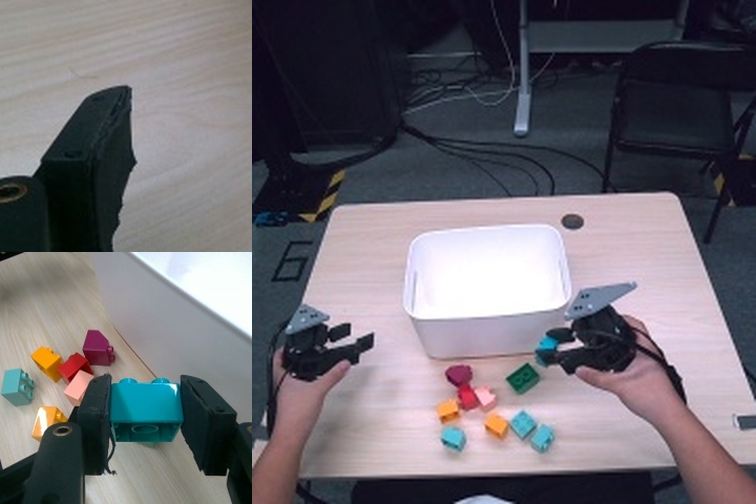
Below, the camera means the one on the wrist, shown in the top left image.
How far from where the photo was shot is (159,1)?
0.741 feet

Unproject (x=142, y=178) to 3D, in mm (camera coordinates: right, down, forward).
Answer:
(7, 21, 172)

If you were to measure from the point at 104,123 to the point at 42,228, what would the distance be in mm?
28

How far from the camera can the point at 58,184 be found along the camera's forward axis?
0.077m

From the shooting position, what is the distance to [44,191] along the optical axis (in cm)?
7.5

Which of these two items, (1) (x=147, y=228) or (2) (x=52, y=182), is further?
(1) (x=147, y=228)

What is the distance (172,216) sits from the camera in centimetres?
16.3

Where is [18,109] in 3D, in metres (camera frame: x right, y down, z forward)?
(-0.046, -0.007, 0.192)

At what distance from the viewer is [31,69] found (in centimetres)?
20.3

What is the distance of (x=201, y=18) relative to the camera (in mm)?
219

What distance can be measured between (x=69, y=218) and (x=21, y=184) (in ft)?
0.034

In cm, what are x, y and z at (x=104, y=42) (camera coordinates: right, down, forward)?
(-1.0, -4.2, 21.1)

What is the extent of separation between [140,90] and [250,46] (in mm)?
64

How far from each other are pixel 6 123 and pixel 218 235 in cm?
10.1

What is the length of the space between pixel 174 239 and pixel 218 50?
0.099 m

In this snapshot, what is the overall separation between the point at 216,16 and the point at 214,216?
0.112 meters

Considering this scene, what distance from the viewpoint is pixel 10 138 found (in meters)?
0.184

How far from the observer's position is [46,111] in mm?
191

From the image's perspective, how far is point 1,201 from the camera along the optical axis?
0.240 ft
